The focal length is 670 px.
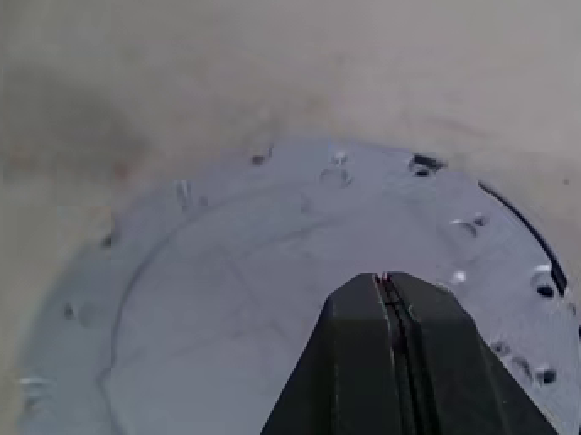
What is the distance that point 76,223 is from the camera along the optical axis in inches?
6.21

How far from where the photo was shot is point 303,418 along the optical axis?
0.218ft

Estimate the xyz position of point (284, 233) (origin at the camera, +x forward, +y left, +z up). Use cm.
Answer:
(12.5, 0.1, -0.3)

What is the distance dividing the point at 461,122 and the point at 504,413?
10.0 centimetres

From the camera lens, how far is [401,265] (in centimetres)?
11.9

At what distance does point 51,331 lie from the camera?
0.419 feet

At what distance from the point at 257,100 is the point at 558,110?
72 millimetres

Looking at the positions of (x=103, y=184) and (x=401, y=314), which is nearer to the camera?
(x=401, y=314)

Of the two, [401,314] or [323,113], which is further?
[323,113]

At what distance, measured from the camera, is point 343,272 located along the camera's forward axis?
0.119 metres

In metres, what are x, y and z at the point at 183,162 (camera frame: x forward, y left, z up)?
(0.163, 0.026, 0.013)

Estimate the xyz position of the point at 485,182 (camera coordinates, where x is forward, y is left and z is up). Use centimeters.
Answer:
(14.1, -4.1, 0.7)

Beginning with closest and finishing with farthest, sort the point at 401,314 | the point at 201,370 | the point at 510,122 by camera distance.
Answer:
the point at 401,314
the point at 201,370
the point at 510,122

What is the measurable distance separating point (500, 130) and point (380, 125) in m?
0.027

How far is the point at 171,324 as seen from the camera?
11.8cm

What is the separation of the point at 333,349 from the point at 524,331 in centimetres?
4.9

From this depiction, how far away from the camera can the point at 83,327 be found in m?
0.124

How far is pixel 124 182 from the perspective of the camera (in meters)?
0.163

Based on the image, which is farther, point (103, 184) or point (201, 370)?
point (103, 184)

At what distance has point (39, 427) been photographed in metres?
0.116

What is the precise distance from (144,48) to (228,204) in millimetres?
78

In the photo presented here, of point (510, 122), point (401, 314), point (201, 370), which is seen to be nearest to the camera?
point (401, 314)

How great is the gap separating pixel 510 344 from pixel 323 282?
33mm
